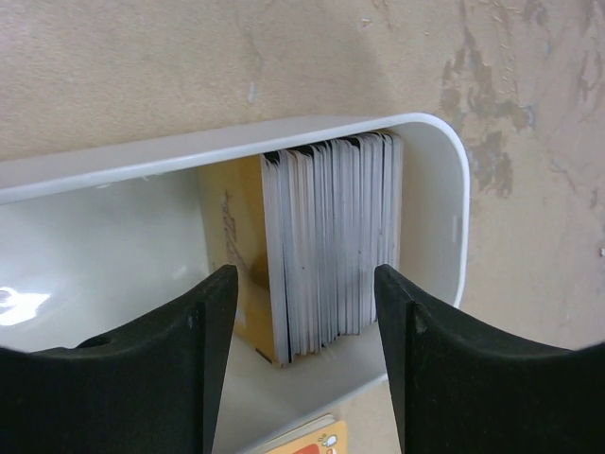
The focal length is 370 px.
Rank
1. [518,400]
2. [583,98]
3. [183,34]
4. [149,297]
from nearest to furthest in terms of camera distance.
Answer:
1. [518,400]
2. [183,34]
3. [149,297]
4. [583,98]

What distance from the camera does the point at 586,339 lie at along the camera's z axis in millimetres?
462

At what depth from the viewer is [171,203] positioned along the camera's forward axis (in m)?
0.166

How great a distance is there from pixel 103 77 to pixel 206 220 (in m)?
0.070

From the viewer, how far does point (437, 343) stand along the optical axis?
0.077 meters

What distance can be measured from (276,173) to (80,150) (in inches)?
3.11

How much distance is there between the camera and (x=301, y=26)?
0.574 feet

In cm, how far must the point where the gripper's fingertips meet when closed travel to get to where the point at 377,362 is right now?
4.8

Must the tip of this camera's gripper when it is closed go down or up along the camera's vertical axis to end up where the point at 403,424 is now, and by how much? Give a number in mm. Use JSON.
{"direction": "down", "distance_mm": 38}

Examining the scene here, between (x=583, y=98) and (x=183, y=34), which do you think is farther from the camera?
(x=583, y=98)

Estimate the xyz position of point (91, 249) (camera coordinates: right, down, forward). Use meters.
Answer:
(-0.091, 0.007, 0.154)

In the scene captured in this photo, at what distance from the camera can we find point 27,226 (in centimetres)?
14.0

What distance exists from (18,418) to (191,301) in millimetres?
61

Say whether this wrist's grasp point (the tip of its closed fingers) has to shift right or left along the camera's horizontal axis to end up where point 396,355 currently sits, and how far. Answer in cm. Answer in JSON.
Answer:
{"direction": "right", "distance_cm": 2.8}

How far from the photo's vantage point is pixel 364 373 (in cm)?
14.8

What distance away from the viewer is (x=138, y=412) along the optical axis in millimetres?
64

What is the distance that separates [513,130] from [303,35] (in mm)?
187

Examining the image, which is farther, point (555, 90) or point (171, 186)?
point (555, 90)

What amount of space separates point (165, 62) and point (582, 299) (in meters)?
0.486

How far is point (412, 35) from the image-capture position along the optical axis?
8.21 inches

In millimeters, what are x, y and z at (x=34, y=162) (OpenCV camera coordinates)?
(-92, -23, 122)

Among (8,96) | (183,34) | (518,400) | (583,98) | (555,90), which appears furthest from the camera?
(583,98)

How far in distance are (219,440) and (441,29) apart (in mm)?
238

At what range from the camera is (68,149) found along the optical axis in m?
0.142

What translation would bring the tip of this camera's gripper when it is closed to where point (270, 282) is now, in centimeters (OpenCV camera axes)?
(-1.3, 0.3, -0.9)

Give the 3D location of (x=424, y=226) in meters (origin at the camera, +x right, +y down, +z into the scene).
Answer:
(0.051, -0.003, 0.164)

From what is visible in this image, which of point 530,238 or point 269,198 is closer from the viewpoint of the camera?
point 269,198
